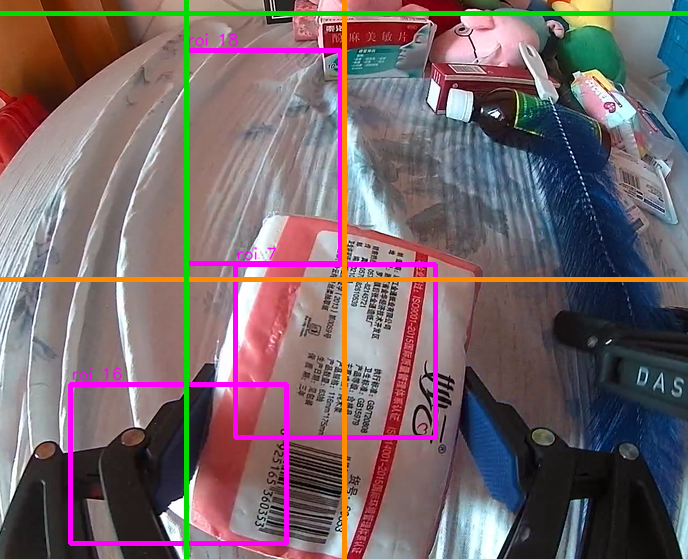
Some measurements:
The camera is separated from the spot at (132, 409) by 0.14 m.
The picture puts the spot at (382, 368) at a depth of 0.09 m.
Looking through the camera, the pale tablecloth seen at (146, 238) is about 0.18 m away.
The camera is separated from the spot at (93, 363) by 0.15 m.
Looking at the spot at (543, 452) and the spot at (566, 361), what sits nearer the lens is the spot at (543, 452).
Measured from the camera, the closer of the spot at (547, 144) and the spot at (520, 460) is the spot at (520, 460).
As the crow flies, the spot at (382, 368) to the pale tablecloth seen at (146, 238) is 0.17 m.
